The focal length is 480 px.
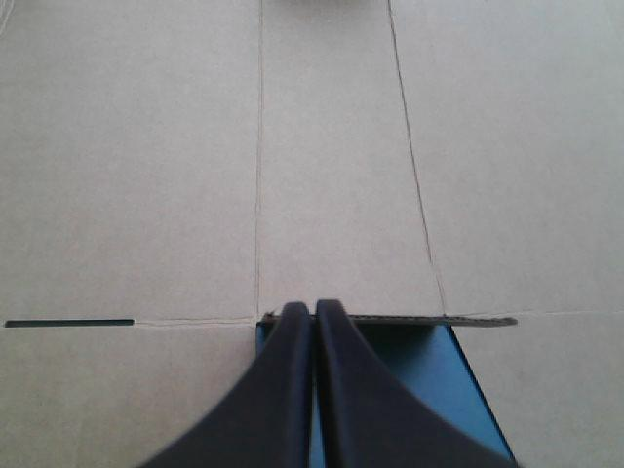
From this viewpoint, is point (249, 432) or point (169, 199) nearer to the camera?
point (249, 432)

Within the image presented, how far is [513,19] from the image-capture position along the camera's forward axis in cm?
38.0

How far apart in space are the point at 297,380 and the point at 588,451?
23.0cm

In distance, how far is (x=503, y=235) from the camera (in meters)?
0.291

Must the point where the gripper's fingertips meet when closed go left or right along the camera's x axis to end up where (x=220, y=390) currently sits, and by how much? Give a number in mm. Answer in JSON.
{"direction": "left", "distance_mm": 43}

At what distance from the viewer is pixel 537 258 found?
0.287m

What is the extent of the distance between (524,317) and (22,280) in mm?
263

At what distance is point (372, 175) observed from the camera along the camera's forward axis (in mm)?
297

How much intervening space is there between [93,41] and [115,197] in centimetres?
11.6

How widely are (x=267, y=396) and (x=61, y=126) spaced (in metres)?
0.256

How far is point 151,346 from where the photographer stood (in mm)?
233

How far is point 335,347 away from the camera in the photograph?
0.302 ft

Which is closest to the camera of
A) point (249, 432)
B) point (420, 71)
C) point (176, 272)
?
point (249, 432)

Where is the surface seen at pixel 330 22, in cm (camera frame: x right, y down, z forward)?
(1.6, -13.5, 35.0)

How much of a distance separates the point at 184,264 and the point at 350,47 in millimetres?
194

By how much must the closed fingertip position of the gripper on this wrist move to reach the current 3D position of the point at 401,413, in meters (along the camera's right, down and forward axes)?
(0.012, -0.002, -0.049)

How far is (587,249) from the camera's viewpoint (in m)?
0.295

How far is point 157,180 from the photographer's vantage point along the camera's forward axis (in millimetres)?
271

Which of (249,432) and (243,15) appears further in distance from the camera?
(243,15)

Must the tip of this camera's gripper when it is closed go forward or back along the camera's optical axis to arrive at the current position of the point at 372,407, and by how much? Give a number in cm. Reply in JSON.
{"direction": "back", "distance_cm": 4.7}

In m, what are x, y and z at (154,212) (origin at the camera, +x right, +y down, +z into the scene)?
(-0.084, 0.001, 0.263)

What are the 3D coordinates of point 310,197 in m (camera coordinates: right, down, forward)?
(0.001, -0.007, 0.280)

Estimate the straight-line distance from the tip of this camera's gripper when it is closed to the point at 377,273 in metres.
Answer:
0.148

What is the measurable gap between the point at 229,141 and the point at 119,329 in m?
0.123

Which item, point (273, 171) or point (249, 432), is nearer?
point (249, 432)

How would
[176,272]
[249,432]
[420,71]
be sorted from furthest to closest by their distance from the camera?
[420,71]
[176,272]
[249,432]

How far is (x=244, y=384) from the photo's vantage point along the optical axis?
0.265ft
